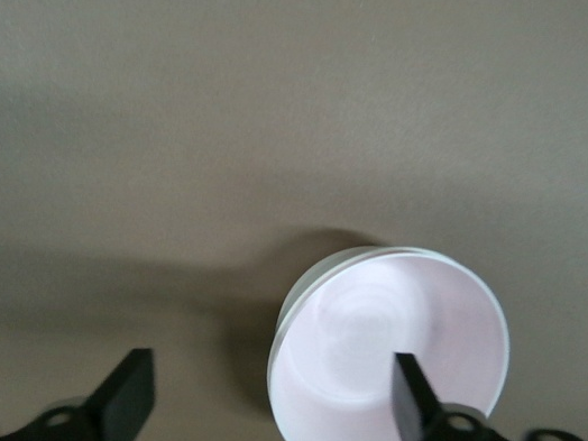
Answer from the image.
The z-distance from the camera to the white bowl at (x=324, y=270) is eight inches.
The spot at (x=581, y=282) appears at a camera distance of eleven inches.
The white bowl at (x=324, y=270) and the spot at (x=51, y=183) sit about five inches from each other.
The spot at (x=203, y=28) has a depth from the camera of eight inches.
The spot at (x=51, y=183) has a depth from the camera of eight inches.
